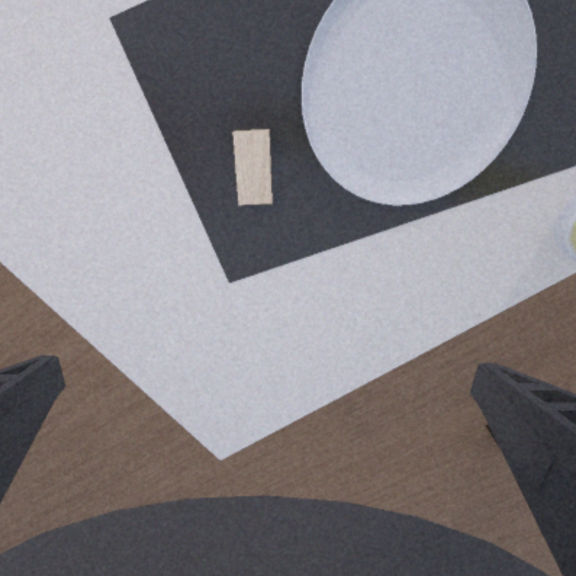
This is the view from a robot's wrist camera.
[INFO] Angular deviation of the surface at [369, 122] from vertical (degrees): 90°
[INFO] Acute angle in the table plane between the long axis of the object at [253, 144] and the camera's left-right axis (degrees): 89°
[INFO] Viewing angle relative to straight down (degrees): 27°
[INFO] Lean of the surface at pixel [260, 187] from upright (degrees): 90°
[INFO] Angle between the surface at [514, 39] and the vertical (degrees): 65°
